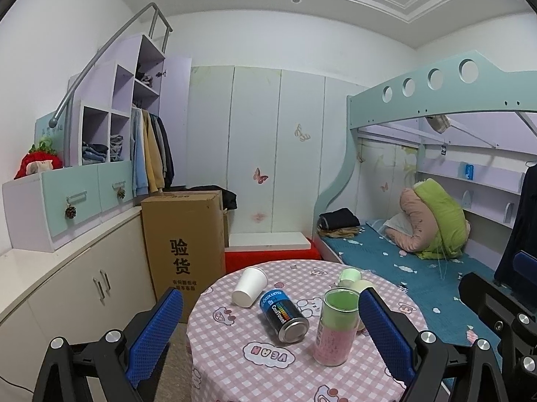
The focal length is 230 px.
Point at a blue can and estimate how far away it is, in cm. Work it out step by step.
Position in the image: (283, 316)
Edge pixels: (269, 324), (298, 307)
Apparent size = √((298 - 269)² + (324 - 307)²) = 34 px
Physical size ≈ 6.3 cm
Distance = focal length × physical size / apparent size = 230 × 6.3 / 34 = 42.6 cm
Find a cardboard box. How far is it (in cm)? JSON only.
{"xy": [185, 242], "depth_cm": 118.2}
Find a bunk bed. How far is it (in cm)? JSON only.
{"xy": [436, 268], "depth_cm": 121.0}
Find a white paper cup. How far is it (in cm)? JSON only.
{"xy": [250, 286], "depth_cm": 50.9}
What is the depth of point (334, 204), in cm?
198.0
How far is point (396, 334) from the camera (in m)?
0.070
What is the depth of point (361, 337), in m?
0.399
